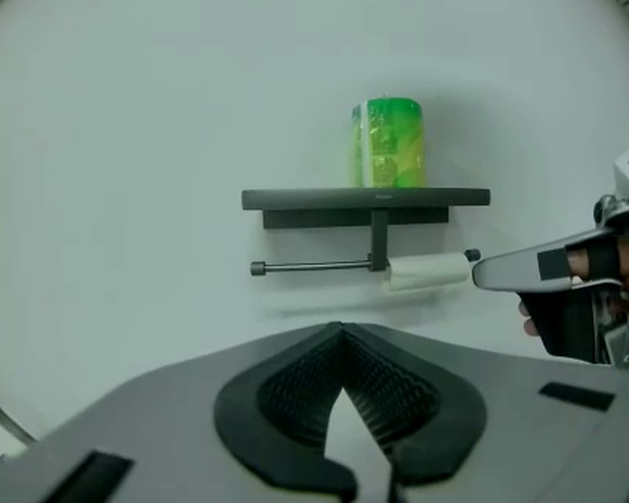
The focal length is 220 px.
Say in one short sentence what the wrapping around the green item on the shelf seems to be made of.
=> It seems to be made of shiny, clear plastic.
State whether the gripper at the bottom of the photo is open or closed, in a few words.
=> Slightly open
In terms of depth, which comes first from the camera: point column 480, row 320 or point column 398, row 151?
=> point column 398, row 151
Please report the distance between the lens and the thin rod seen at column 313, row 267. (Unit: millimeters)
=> 247
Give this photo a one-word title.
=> Shelf
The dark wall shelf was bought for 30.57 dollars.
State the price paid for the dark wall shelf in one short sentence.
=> The dark wall shelf cost 30.57 dollars.
